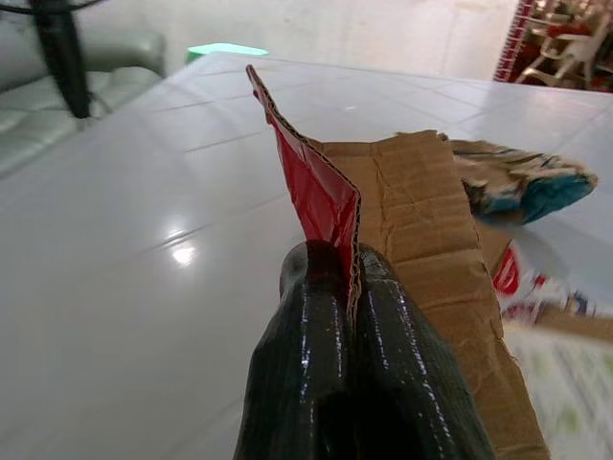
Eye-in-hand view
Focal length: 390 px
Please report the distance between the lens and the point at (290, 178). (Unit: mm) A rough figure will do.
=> 143 millimetres
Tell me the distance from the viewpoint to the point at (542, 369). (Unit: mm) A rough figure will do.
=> 149 millimetres
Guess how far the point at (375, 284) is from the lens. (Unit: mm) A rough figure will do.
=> 76 millimetres
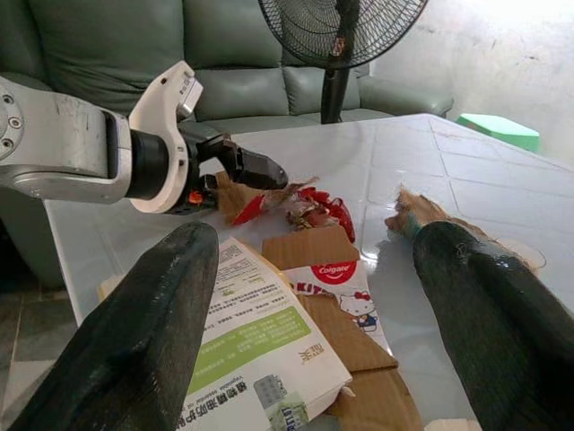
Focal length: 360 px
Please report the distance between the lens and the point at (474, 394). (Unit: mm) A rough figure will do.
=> 76 millimetres
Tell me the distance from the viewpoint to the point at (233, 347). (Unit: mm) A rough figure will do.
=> 197 millimetres
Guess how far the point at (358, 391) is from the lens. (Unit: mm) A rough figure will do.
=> 195 millimetres
